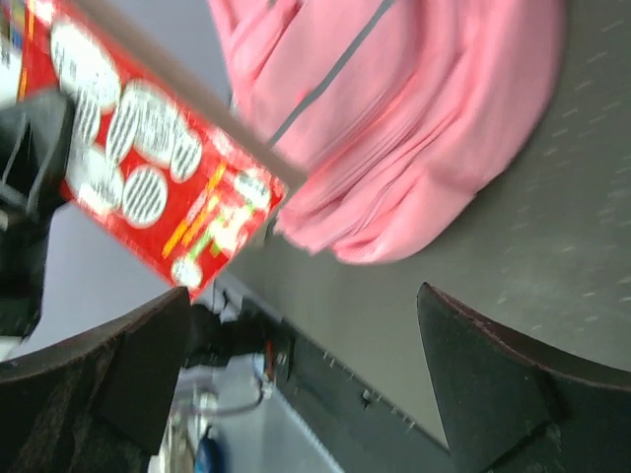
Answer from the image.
Query: Please report the distance between the lens and pixel (458, 337). In millimeters, please.
Result: 108
Query: The book located at (148, 148) and pixel (516, 119): distance (millimeters)?
Result: 218
Query: What's the camera's distance to the backpack located at (414, 128) (millimeters)?
Result: 261
Query: How far from the camera would you say the book located at (148, 148) is (millimeters)?
Result: 219
Query: Of pixel (487, 143) and pixel (460, 423), which one is farther from the camera?
Result: pixel (487, 143)
Query: is pixel (157, 197) closer than 500 mm to the camera
Result: Yes.
